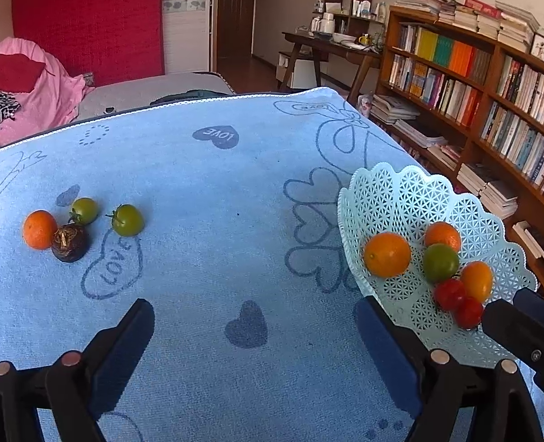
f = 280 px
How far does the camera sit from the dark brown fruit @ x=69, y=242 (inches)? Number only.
7.7
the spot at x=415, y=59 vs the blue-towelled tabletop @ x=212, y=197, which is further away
spot at x=415, y=59
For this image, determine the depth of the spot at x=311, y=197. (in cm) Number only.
29.9
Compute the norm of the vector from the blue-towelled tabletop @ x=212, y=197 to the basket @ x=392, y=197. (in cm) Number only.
18.7
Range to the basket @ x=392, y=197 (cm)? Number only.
26.4
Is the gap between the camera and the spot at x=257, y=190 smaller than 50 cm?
yes
